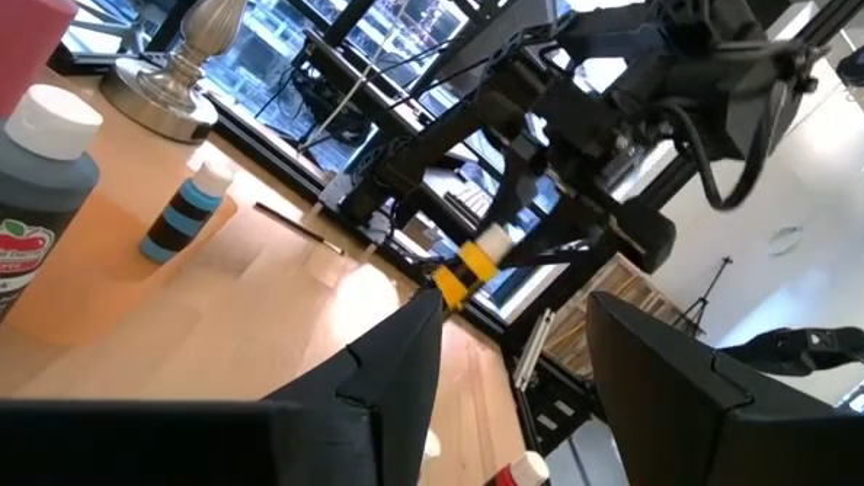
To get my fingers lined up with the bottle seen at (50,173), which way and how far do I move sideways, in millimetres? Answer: I'd say 199mm left.
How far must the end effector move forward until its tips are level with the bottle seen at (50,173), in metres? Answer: That'd be 0.108m.
